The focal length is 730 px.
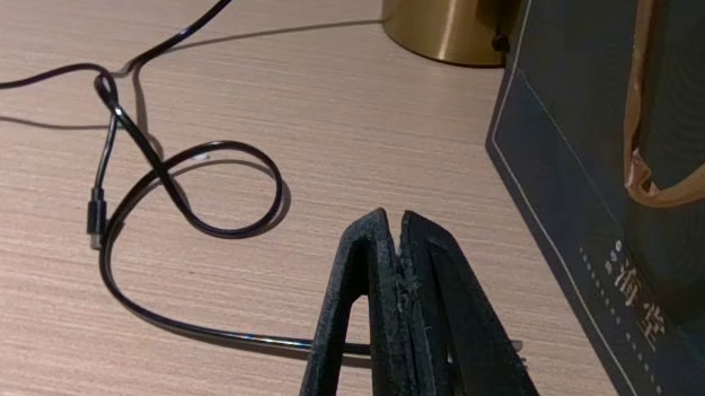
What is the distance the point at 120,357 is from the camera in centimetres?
29.1

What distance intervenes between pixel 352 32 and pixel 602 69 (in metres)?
0.26

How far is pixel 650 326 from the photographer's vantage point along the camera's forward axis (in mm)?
277

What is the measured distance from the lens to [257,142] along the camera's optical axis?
416mm

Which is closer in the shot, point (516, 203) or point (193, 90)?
point (516, 203)

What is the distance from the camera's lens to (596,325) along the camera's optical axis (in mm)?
315

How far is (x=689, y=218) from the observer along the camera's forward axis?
9.83 inches

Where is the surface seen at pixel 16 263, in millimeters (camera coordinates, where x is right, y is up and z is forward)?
(-152, -30, 327)

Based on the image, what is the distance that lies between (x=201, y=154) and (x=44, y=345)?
5.71 inches

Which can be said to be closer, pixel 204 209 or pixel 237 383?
pixel 237 383

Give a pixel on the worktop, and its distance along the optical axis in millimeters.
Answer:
(6, 394), 272 millimeters

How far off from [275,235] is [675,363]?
185 millimetres

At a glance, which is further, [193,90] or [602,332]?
[193,90]

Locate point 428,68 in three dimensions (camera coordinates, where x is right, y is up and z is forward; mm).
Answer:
(50, 85, 498)

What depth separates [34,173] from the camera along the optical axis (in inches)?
14.91

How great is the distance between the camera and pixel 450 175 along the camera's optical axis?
405mm

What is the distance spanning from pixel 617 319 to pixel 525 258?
0.07 m

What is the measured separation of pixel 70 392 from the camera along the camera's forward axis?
27.5cm
